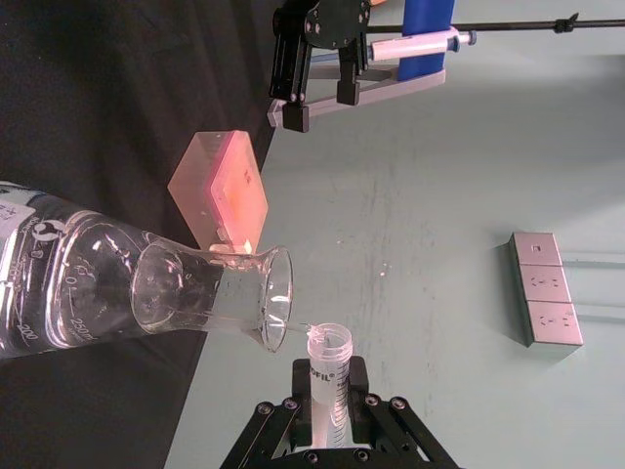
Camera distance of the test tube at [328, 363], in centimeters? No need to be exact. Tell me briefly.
The test tube at [328, 363] has a depth from the camera of 14 centimeters.
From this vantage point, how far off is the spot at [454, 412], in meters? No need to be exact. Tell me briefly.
The spot at [454, 412] lies at roughly 0.68 meters from the camera.
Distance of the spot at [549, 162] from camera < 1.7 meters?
yes
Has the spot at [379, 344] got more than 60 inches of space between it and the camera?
no
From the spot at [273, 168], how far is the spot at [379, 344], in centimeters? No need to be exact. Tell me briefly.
The spot at [273, 168] and the spot at [379, 344] sit about 56 centimeters from each other.
